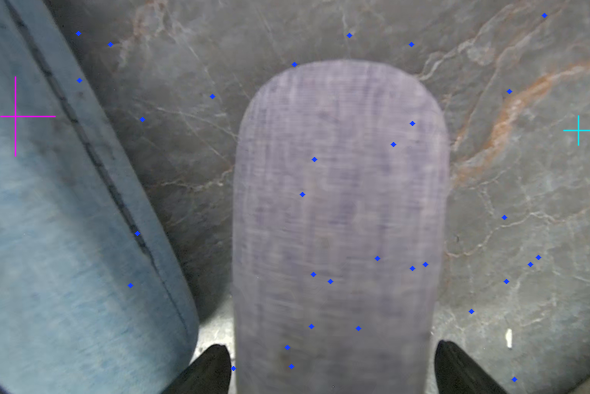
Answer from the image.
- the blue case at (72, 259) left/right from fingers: Left by 7.1cm.
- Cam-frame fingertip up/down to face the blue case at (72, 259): Up.
